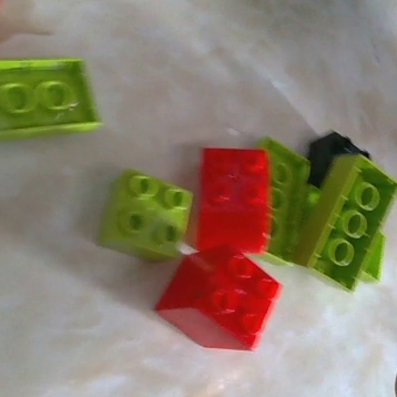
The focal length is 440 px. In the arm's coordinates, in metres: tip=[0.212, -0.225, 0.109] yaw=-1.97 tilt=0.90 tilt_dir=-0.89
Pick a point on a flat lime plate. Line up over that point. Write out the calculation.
Flat lime plate: pixel (9, 100)
Where the gripper would land: (64, 356)
Error right in the picture ≈ -0.036 m
Error up in the picture ≈ 0.098 m
Picture right, in the arm's axes = (cos(yaw), sin(yaw)) = (cos(-1.97), sin(-1.97)) = (-0.389, -0.921)
Picture up, in the arm's axes = (-sin(yaw), cos(yaw)) = (0.921, -0.389)
Move = error right × picture right + error up × picture up = -0.036 × (-0.389, -0.921) + 0.098 × (0.921, -0.389) = (0.104, -0.005) m
New position = tip + move = (0.212, -0.225) + (0.104, -0.005) = (0.316, -0.230) m
Length of the move = √(0.104² + (-0.005)²) = 0.104 m
Already lined up (within 0.02 m)? 0.104 ≥ 0.02, so no
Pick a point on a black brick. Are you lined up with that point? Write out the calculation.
Black brick: pixel (334, 146)
Where the gripper would land: (64, 356)
Error right in the picture ≈ 0.136 m
Error up in the picture ≈ 0.114 m
Picture right, in the arm's axes = (cos(yaw), sin(yaw)) = (cos(-1.97), sin(-1.97)) = (-0.389, -0.921)
Picture up, in the arm's axes = (-sin(yaw), cos(yaw)) = (0.921, -0.389)
Move = error right × picture right + error up × picture up = 0.136 × (-0.389, -0.921) + 0.114 × (0.921, -0.389) = (0.052, -0.170) m
New position = tip + move = (0.212, -0.225) + (0.052, -0.170) = (0.264, -0.395) m
Length of the move = √(0.052² + (-0.170)²) = 0.178 m
Lined up (within 0.02 m)? 0.178 ≥ 0.02, so no
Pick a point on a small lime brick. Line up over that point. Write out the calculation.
Small lime brick: pixel (145, 213)
Where the gripper would land: (64, 356)
Error right in the picture ≈ 0.023 m
Error up in the picture ≈ 0.057 m
Picture right, in the arm's axes = (cos(yaw), sin(yaw)) = (cos(-1.97), sin(-1.97)) = (-0.389, -0.921)
Picture up, in the arm's axes = (-sin(yaw), cos(yaw)) = (0.921, -0.389)
Move = error right × picture right + error up × picture up = 0.023 × (-0.389, -0.921) + 0.057 × (0.921, -0.389) = (0.044, -0.043) m
New position = tip + move = (0.212, -0.225) + (0.044, -0.043) = (0.256, -0.268) m
Length of the move = √(0.044² + (-0.043)²) = 0.062 m
Already lined up (within 0.02 m)? 0.062 ≥ 0.02, so no
